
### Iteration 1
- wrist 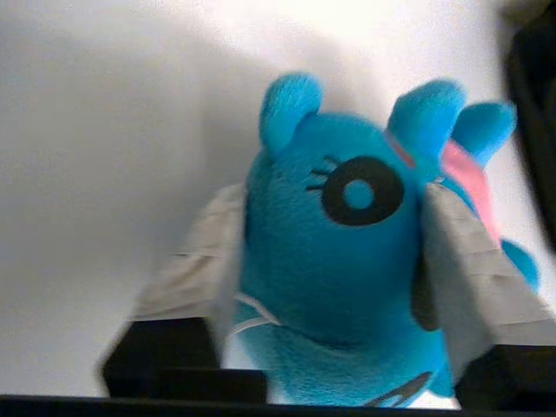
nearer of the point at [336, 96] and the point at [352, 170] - the point at [352, 170]

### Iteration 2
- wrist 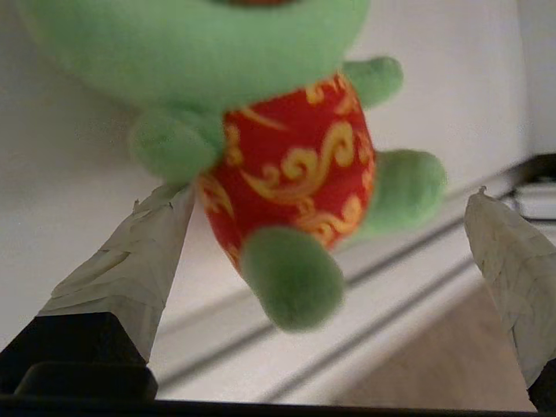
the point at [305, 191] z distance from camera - 0.148 metres
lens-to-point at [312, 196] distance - 0.149 metres
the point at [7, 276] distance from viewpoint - 0.149 metres

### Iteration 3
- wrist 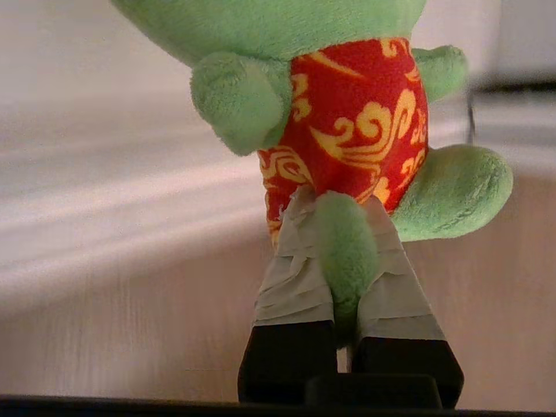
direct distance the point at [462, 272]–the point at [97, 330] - 0.574 metres
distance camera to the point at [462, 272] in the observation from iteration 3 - 0.644 metres

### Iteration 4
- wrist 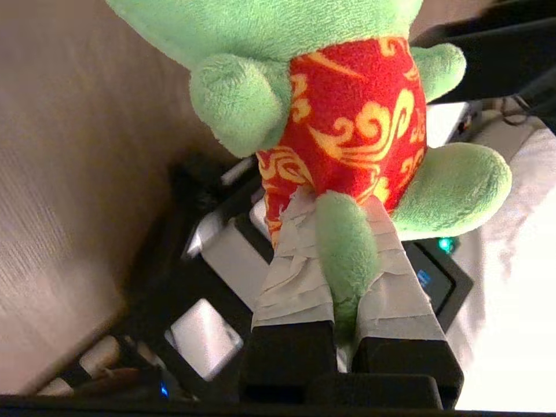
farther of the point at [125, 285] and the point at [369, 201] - the point at [125, 285]
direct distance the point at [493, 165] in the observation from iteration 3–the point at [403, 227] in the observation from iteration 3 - 0.040 metres
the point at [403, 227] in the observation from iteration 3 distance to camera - 0.144 metres
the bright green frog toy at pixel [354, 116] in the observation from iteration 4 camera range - 0.113 metres
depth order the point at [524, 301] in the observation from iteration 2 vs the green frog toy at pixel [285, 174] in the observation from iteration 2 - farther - the green frog toy at pixel [285, 174] in the observation from iteration 2
